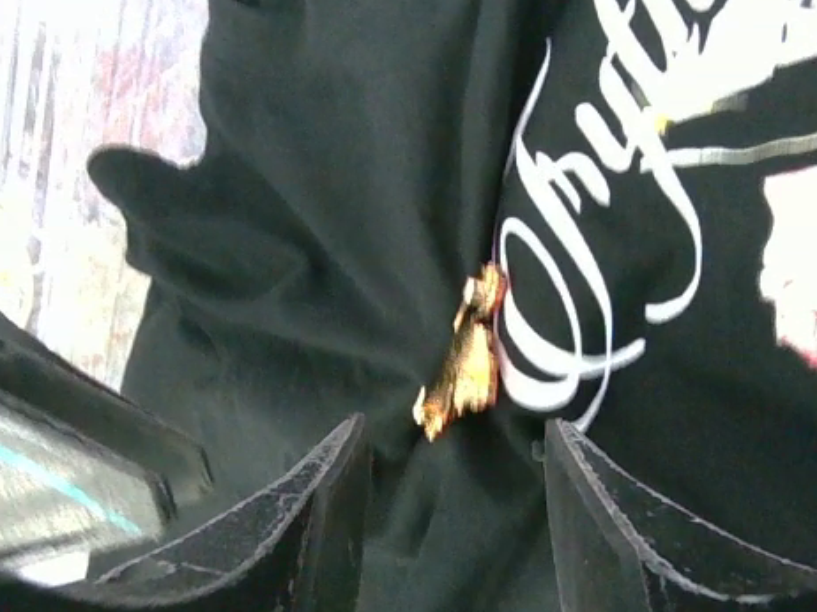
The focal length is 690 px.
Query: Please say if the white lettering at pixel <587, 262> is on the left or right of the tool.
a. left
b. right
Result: b
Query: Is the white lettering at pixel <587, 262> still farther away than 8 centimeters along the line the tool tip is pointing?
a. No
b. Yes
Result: a
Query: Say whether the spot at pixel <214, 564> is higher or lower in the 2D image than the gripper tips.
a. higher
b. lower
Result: b
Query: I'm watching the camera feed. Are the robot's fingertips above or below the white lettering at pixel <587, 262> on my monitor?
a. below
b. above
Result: a
